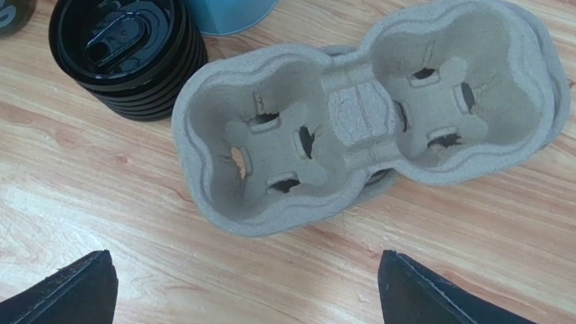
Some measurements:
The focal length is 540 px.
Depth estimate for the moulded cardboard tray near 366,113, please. approximately 309 mm
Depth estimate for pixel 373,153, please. approximately 312 mm
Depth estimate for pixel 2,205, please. approximately 402 mm
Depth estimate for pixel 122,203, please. approximately 405 mm
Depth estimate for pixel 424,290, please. approximately 113 mm
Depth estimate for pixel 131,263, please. approximately 396 mm
